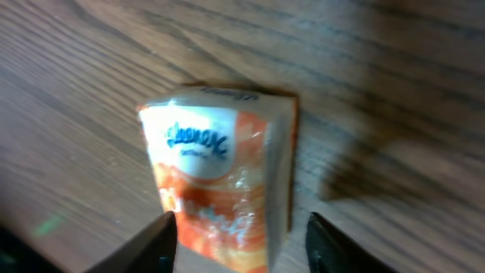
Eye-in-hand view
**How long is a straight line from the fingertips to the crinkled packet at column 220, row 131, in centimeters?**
4.1

